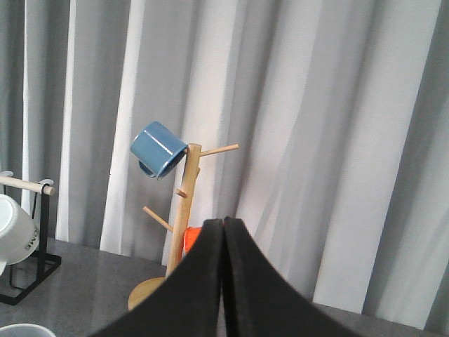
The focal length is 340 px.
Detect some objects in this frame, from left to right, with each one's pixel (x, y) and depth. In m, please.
black metal mug rack: [47, 262], 0.649 m
blue mug: [158, 151], 0.531 m
wooden mug tree: [191, 170], 0.548 m
white curtain: [337, 112], 0.620 m

